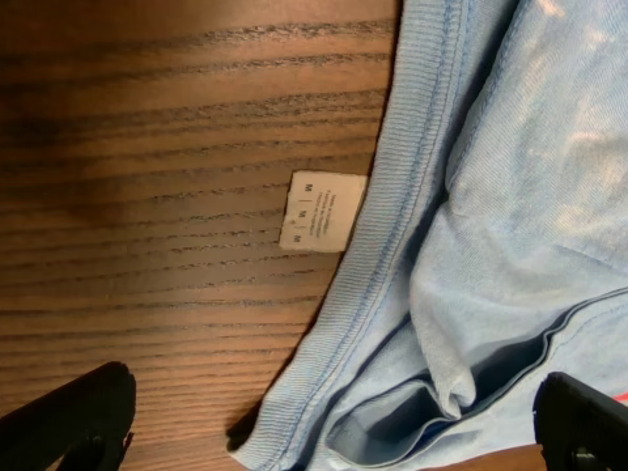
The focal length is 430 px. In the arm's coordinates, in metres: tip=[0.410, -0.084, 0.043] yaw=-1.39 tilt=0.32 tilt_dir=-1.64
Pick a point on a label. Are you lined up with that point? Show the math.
Label: at (326, 194)
Spot straight below the gripper: (285, 260)
Error right in the picture ≈ 0.014 m
Error up in the picture ≈ 0.022 m
Picture right, in the arm's axes = (cos(yaw), sin(yaw)) = (cos(-1.39), sin(-1.39)) = (0.180, -0.984)
Picture up, in the arm's axes = (-sin(yaw), cos(yaw)) = (0.984, 0.180)
Move = error right × picture right + error up × picture up = 0.014 × (0.180, -0.984) + 0.022 × (0.984, 0.180) = (0.024, -0.010) m
Goal = tip + move = (0.410, -0.084) + (0.024, -0.010) = (0.434, -0.094) m
Distance to move = √(0.024² + (-0.010)²) = 0.026 m
Lined up (within 0.02 m)? 0.026 ≥ 0.02, so no
